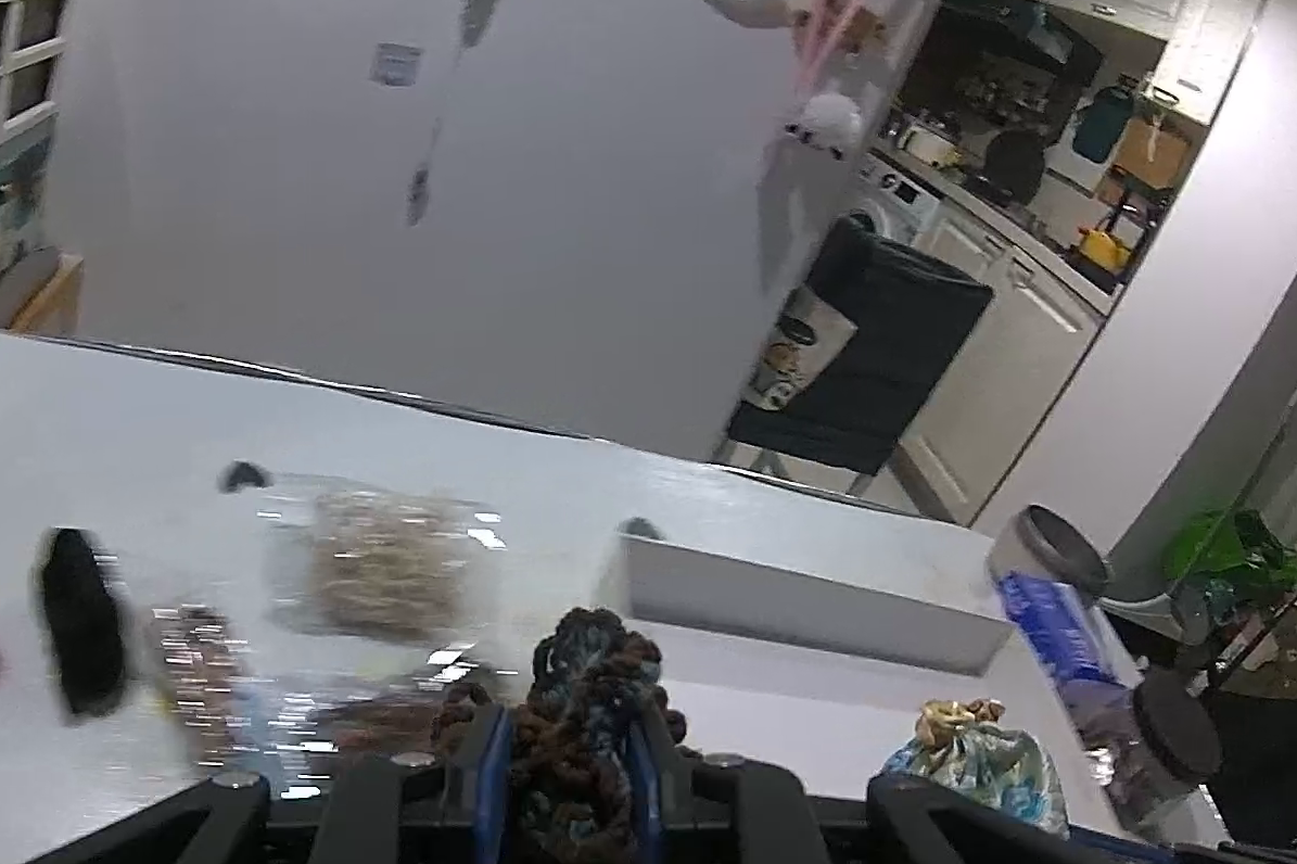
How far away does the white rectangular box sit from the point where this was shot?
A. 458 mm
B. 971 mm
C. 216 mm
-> A.
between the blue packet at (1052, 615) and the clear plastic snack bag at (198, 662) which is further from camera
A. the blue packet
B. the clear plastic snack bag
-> A.
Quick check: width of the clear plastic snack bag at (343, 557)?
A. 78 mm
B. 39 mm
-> A.
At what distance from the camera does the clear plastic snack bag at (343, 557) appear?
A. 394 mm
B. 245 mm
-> A.
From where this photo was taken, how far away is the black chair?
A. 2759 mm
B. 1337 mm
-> B.
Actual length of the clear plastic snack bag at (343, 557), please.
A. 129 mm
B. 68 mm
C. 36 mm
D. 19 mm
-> A.
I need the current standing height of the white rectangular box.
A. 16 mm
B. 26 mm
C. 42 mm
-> C.
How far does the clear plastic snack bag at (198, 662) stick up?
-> 23 mm
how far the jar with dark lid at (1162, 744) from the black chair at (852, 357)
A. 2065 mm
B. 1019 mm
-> B.
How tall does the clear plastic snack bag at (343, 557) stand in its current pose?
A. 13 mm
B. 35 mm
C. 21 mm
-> B.
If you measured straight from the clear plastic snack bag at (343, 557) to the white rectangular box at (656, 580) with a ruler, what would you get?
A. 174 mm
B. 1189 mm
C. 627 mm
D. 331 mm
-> A.
